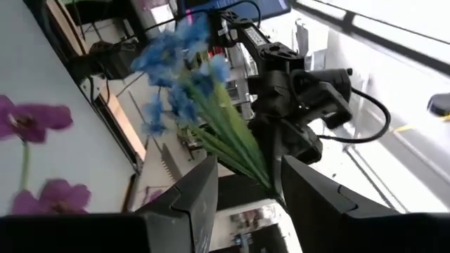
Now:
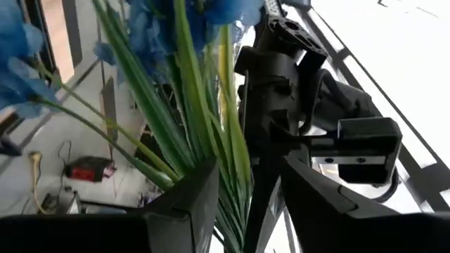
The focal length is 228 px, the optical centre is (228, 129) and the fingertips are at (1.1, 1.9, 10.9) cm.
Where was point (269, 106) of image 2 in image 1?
[268, 106]
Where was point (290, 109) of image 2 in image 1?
[283, 102]
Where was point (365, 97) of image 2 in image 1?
[340, 73]
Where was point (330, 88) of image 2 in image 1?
[308, 78]
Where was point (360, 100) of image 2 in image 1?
[335, 77]
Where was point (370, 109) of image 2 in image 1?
[345, 81]
